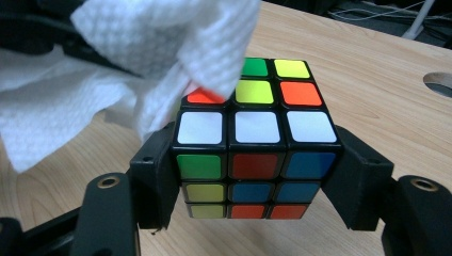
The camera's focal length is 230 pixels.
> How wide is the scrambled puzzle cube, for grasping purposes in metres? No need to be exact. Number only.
0.05
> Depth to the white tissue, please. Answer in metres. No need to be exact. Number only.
0.07
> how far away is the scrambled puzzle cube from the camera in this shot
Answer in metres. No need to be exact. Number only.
0.07
